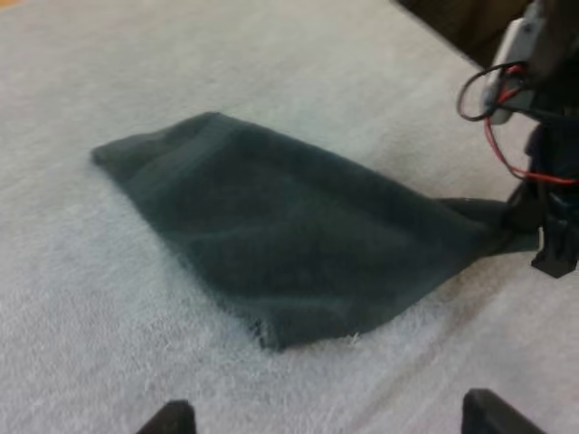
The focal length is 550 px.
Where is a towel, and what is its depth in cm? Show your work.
Pixel: (289, 254)
Opposite edges: (91, 154), (412, 302)
Size in pixels = sqrt((412 - 91)^2 + (302 - 154)^2) = 353 px
Real size ≈ 27.1 cm
Distance = focal length * real size / size in pixels = 550 * 27.1 / 353 = 42.2 cm
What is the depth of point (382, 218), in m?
0.45
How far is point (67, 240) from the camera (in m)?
0.39
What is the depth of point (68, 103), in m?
0.44
